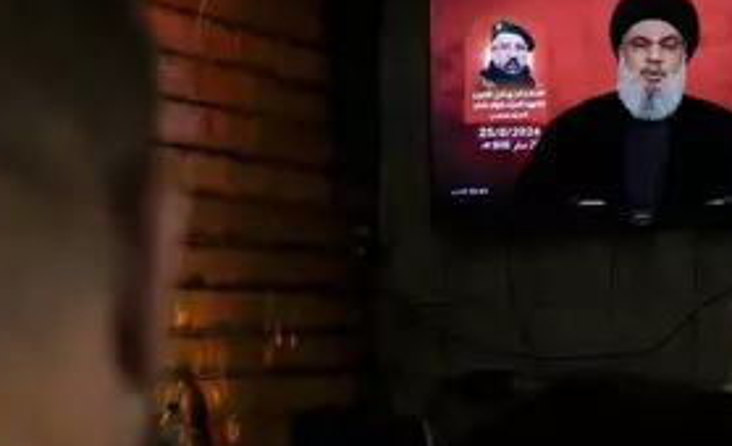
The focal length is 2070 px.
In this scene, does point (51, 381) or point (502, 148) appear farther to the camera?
point (502, 148)

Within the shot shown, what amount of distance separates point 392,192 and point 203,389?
1060 millimetres

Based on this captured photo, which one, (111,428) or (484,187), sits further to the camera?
(484,187)

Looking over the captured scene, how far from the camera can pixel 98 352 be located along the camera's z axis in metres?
0.67

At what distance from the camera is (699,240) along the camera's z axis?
5.15 m

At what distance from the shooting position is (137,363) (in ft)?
2.28

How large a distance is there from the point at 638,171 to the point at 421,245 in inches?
24.8

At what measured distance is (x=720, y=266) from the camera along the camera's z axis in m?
5.15

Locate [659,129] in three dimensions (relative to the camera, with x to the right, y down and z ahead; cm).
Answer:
(71, -22, 495)

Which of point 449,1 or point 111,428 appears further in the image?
point 449,1

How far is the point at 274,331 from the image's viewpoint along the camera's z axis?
15.9 feet

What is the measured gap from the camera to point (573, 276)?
5.22 meters

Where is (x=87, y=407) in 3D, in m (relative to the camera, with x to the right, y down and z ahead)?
(-0.09, 0.06, 0.67)

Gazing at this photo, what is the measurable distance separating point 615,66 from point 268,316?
1.02 metres

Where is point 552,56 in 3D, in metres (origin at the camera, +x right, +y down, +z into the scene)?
(0.45, -0.40, 4.96)

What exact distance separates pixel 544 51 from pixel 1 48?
173 inches

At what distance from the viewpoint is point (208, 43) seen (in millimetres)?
4537

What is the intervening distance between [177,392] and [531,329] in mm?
1282

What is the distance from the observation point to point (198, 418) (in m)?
4.27

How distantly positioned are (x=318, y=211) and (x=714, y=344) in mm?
1050

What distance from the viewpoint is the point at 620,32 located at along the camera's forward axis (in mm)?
4937
